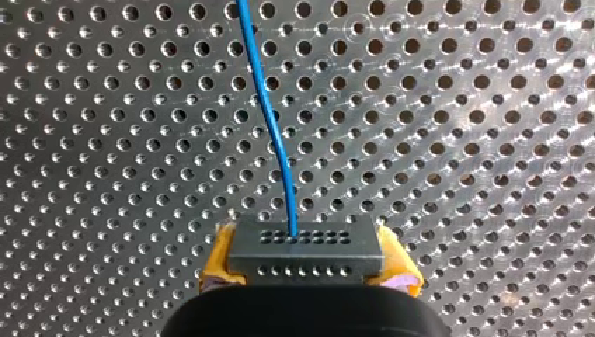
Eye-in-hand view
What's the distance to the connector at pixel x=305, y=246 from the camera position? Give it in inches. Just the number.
4.5
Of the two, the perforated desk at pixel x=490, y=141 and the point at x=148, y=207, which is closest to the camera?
perforated desk at pixel x=490, y=141
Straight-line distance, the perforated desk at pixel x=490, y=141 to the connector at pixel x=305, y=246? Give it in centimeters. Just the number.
18.4
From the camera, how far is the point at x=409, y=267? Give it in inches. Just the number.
4.6
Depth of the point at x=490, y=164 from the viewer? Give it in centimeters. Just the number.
26.2
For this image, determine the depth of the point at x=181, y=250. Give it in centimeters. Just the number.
30.8
